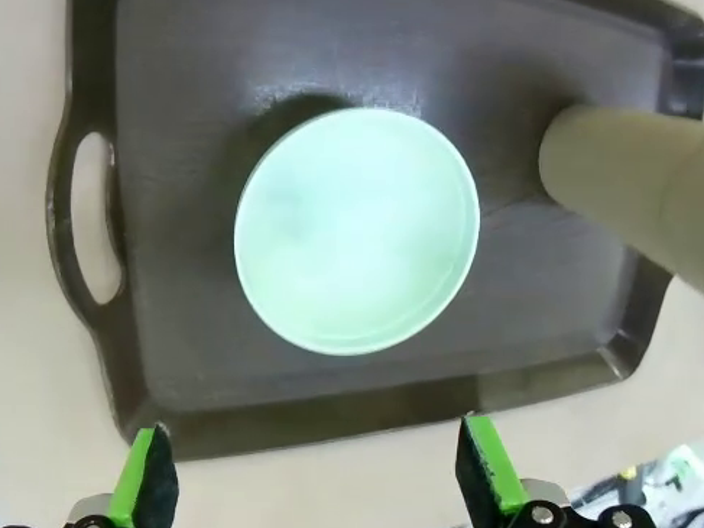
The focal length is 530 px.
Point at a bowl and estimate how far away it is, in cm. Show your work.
Pixel: (356, 232)
Opposite edges: (234, 231), (479, 231)
Size in pixels = 479 − 234 = 245 px
True size ≈ 11.4 cm
Distance = focal length × true size / size in pixels = 530 × 11.4 / 245 = 24.7 cm
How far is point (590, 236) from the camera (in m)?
0.345
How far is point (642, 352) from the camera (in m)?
0.387
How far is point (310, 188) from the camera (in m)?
0.238
